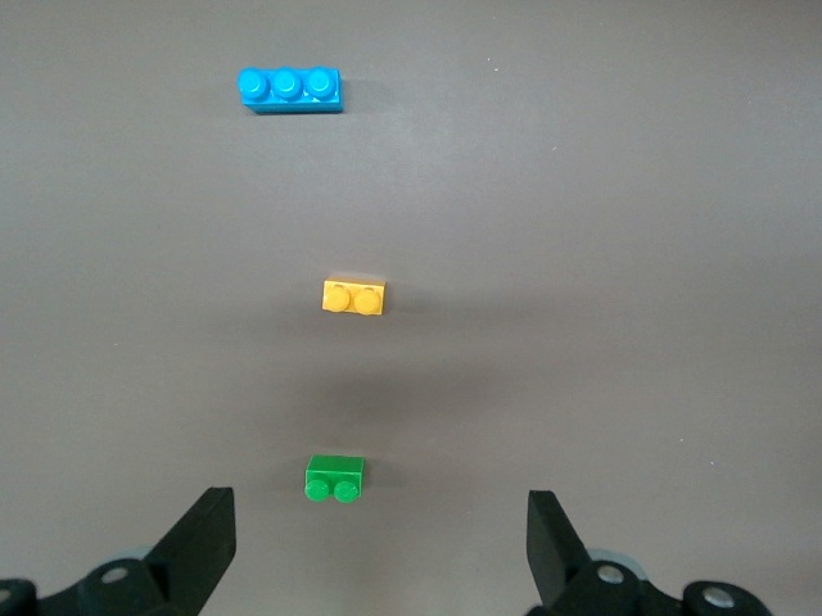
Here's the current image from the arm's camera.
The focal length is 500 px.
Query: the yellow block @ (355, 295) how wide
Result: Looks like 35 mm.
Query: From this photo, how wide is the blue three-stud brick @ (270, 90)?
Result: I'd estimate 40 mm.
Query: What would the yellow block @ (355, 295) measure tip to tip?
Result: 60 mm end to end.
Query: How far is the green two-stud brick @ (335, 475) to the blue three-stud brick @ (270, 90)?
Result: Roughly 410 mm.
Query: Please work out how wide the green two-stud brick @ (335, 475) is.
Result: It's about 44 mm across.
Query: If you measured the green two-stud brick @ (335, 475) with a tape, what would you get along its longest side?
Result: About 63 mm, I think.
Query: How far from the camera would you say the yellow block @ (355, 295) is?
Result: It's about 521 mm away.
